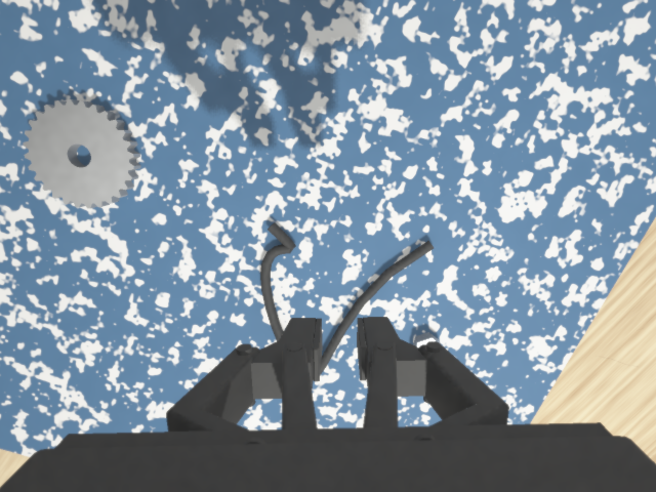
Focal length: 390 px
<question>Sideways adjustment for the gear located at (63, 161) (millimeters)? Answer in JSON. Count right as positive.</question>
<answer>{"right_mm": -147}</answer>
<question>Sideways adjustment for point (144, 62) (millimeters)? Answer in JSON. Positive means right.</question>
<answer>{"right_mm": -101}</answer>
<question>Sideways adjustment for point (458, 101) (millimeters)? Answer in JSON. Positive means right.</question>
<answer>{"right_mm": 67}</answer>
